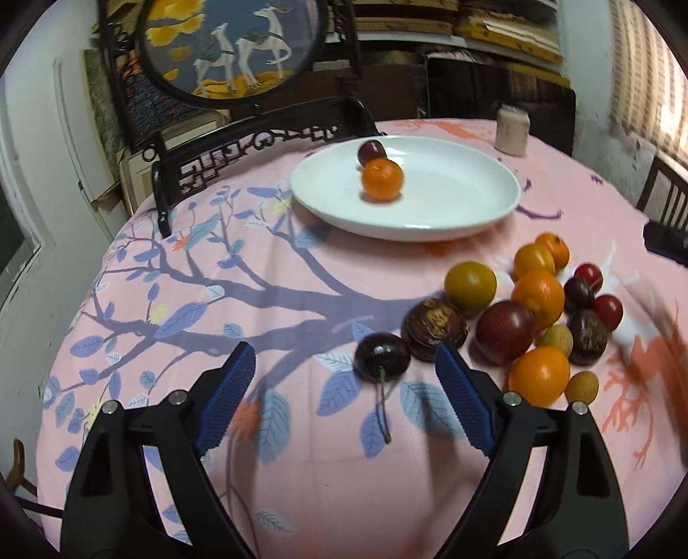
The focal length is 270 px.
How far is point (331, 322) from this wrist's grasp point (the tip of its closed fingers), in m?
0.044

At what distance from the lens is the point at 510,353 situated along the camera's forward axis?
117 millimetres

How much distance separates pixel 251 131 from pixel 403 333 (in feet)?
1.214

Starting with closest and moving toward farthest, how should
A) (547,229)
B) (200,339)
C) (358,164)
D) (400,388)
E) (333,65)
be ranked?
1. (400,388)
2. (200,339)
3. (547,229)
4. (358,164)
5. (333,65)

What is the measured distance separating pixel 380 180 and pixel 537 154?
40.4 centimetres

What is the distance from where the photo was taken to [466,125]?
1.707 feet

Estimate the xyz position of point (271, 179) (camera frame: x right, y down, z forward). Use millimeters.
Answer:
(-103, -133, 354)

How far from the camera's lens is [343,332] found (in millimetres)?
168

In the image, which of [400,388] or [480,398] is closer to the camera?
[480,398]

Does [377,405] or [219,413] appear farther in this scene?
[377,405]

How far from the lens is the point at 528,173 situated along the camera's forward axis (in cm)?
32.1

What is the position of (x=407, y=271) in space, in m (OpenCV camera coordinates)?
(0.049, 0.000, 0.200)

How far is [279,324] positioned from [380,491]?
125 millimetres

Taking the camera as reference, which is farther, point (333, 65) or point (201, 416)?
point (333, 65)

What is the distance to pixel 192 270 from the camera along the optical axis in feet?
0.764

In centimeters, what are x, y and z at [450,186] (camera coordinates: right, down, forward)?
(12.7, -10.2, 28.5)

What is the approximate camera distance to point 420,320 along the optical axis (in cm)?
14.9

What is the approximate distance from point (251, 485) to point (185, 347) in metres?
0.113

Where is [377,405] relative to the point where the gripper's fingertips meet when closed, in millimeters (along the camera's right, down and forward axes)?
(19, 38, 0)

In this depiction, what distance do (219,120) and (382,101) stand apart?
70.4 cm

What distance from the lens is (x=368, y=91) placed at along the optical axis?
3.057ft

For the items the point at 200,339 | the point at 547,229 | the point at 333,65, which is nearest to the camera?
the point at 200,339

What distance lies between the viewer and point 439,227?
0.176 metres

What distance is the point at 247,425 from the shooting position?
0.126 m

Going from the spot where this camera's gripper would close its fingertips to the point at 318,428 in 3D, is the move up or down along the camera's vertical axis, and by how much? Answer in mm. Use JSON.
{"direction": "down", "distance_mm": 49}

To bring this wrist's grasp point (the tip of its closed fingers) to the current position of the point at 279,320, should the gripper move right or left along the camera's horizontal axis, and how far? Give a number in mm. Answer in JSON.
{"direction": "left", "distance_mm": 45}

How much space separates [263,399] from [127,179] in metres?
1.380
